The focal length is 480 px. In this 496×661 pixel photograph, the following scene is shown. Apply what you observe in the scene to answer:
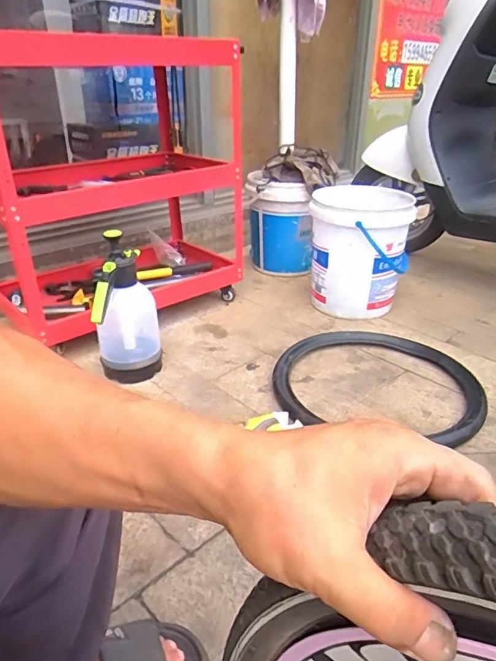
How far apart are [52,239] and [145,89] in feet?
1.737

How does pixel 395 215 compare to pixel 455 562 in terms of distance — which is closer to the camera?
pixel 455 562

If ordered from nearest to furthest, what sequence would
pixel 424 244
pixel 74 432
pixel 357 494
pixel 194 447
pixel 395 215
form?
pixel 357 494 < pixel 194 447 < pixel 74 432 < pixel 395 215 < pixel 424 244

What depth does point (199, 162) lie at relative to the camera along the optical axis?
141.0cm

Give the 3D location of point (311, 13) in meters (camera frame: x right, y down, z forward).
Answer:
(0.169, -0.843, 1.310)

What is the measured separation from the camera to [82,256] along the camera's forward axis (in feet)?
4.931

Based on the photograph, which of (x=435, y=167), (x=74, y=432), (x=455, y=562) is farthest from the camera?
(x=435, y=167)

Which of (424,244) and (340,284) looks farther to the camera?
(424,244)

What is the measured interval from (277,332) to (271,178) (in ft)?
1.617

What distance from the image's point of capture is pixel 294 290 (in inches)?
61.57

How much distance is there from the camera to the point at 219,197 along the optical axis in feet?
5.804

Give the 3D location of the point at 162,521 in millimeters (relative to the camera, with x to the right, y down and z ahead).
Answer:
(-139, 313, 782)

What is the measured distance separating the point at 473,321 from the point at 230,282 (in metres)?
0.711

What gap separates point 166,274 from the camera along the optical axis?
1460mm

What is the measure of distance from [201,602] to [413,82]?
256.2 centimetres

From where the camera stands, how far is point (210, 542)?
747 mm

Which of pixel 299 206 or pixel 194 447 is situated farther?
pixel 299 206

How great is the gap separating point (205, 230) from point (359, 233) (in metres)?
0.673

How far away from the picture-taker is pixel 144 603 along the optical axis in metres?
0.665

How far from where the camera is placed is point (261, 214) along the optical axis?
159.2 centimetres

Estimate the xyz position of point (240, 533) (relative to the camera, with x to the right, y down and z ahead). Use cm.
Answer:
(-0.3, 7.9, 18.5)

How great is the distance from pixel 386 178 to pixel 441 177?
0.222 meters

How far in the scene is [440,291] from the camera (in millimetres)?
1604
